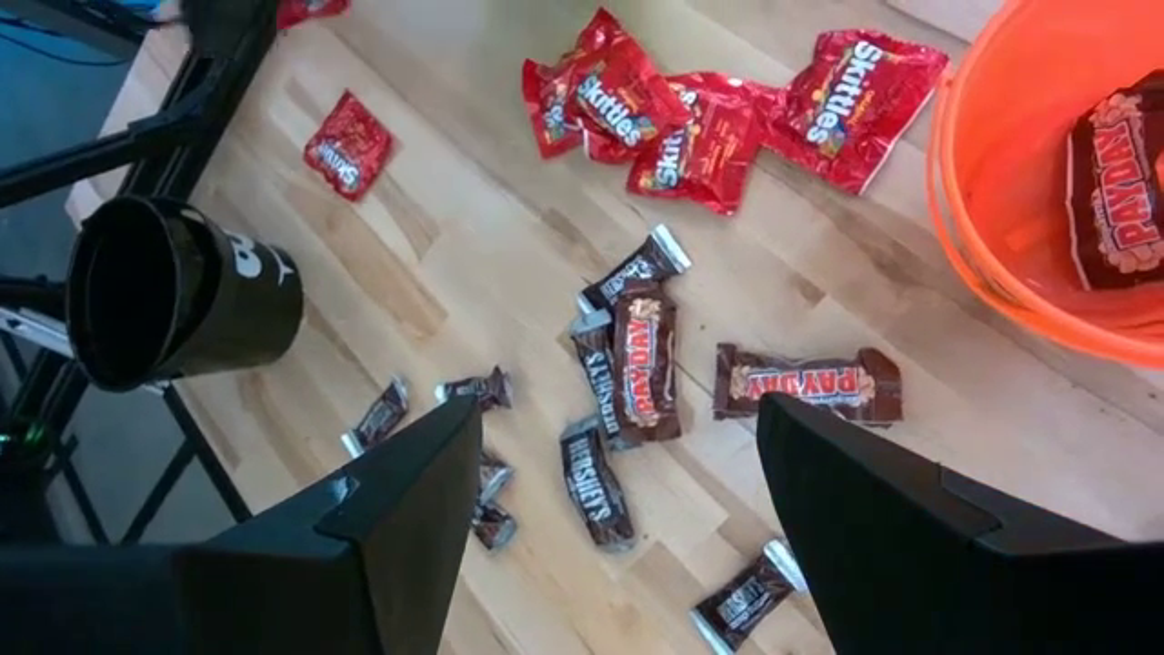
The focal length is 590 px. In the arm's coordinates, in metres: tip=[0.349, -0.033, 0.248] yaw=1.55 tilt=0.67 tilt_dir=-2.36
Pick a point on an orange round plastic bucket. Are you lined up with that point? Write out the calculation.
Orange round plastic bucket: at (1061, 51)
Where the gripper would land if it went straight down: (822, 391)
Gap right in the picture ≈ 0.103 m
Gap up in the picture ≈ 0.138 m
Picture right, in the arm's axes = (cos(yaw), sin(yaw)) = (cos(1.55), sin(1.55)) = (0.021, 1.000)
Picture up, in the arm's axes = (-sin(yaw), cos(yaw)) = (-1.000, 0.021)
Move = gap right × picture right + gap up × picture up = 0.103 × (0.021, 1.000) + 0.138 × (-1.000, 0.021) = (-0.136, 0.106) m
Target = tip + move = (0.349, -0.033) + (-0.136, 0.106) = (0.213, 0.073) m
Distance to move = √((-0.136)² + 0.106²) = 0.172 m
Lined up (within 0.02 m)? 0.172 ≥ 0.02, so no
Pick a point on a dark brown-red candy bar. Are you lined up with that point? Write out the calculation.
Dark brown-red candy bar: at (846, 384)
Where the gripper would land if it went straight down: (822, 391)
Gap right in the picture ≈ 0.015 m
Gap up in the picture ≈ 0.004 m
Picture right, in the arm's axes = (cos(yaw), sin(yaw)) = (cos(1.55), sin(1.55)) = (0.021, 1.000)
Picture up, in the arm's axes = (-sin(yaw), cos(yaw)) = (-1.000, 0.021)
Move = gap right × picture right + gap up × picture up = 0.015 × (0.021, 1.000) + 0.004 × (-1.000, 0.021) = (-0.004, 0.015) m
Target = tip + move = (0.349, -0.033) + (-0.004, 0.015) = (0.345, -0.018) m
Distance to move = √((-0.004)² + 0.015²) = 0.016 m
Lined up (within 0.02 m)? 0.016 < 0.02, so yes
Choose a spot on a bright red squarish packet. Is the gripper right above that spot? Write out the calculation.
Bright red squarish packet: at (846, 110)
Where the gripper would land if it went straight down: (822, 391)
Gap right in the picture ≈ 0.020 m
Gap up in the picture ≈ 0.150 m
Picture right, in the arm's axes = (cos(yaw), sin(yaw)) = (cos(1.55), sin(1.55)) = (0.021, 1.000)
Picture up, in the arm's axes = (-sin(yaw), cos(yaw)) = (-1.000, 0.021)
Move = gap right × picture right + gap up × picture up = 0.020 × (0.021, 1.000) + 0.150 × (-1.000, 0.021) = (-0.150, 0.023) m
Target = tip + move = (0.349, -0.033) + (-0.150, 0.023) = (0.199, -0.010) m
Distance to move = √((-0.150)² + 0.023²) = 0.152 m
Lined up (within 0.02 m)? 0.152 ≥ 0.02, so no
